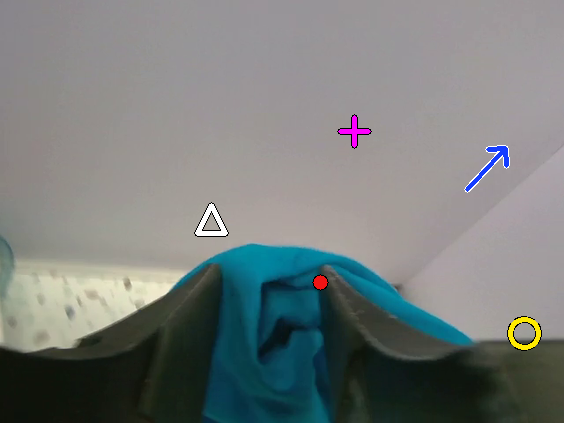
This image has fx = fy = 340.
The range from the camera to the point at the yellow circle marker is 0.741 m.
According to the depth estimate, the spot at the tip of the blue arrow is 0.676 m from the camera.
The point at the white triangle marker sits 0.626 m from the camera.
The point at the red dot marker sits 0.133 m from the camera.
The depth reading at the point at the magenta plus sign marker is 0.554 m.
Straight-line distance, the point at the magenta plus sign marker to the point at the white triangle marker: 0.295 m.
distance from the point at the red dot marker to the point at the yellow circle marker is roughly 0.825 m
